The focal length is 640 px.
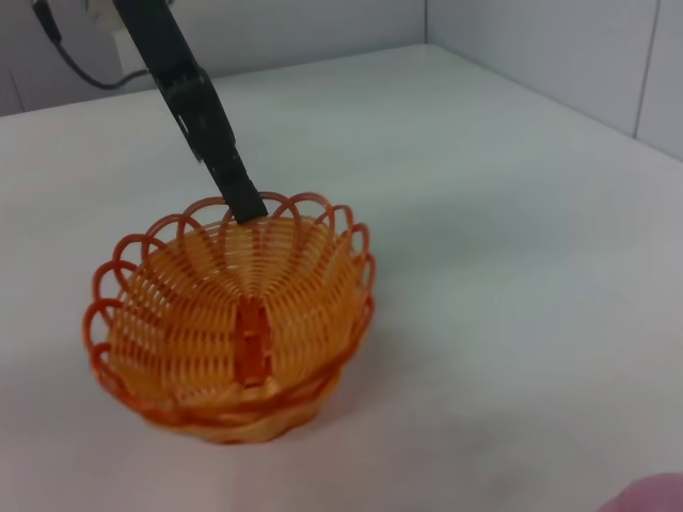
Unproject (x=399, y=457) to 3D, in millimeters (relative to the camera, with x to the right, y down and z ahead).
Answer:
(22, 87, 284)

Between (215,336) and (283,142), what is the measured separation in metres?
0.304

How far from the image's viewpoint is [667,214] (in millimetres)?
444

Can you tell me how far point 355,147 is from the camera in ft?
1.904

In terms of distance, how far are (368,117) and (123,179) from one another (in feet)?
0.788

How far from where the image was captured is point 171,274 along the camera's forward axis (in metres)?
0.349

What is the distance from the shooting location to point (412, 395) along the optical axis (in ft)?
1.035

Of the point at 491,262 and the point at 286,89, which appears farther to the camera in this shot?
the point at 286,89

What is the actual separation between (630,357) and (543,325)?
45mm

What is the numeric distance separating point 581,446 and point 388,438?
0.083 m

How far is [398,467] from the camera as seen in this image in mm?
279

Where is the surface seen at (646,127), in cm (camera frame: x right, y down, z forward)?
(24.6, -10.8, 54.0)

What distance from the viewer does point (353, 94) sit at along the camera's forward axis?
70.5 cm

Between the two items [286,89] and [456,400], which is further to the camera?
[286,89]

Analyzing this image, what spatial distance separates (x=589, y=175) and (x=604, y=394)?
0.241 metres

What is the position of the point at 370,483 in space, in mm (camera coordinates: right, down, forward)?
(9, 95, 273)

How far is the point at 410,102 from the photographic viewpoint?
66.9 centimetres

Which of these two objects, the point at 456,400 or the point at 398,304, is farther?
the point at 398,304

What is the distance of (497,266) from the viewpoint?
15.92 inches

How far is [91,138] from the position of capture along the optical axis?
2.110ft

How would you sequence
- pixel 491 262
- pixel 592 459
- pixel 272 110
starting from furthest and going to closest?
pixel 272 110 → pixel 491 262 → pixel 592 459

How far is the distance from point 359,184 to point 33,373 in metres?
0.272

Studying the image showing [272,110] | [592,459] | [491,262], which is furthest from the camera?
[272,110]
